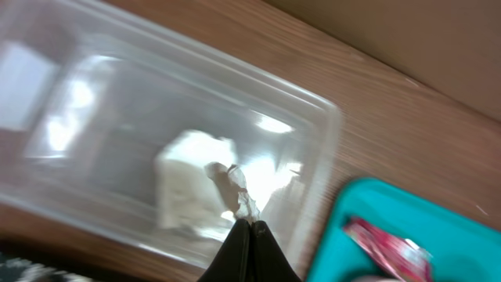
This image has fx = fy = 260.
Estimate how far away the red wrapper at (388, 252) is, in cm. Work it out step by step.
Physical size: about 4.8 cm
Opposite edges: (379, 266), (399, 237)
Size in the image = sqrt((399 - 379)^2 + (266 - 237)^2) = 35 px
Depth = focal length * physical size / size in the image = 260 * 4.8 / 35 = 35.7 cm
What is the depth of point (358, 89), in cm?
37.0
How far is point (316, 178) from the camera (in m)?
0.348
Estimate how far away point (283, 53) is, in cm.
35.9
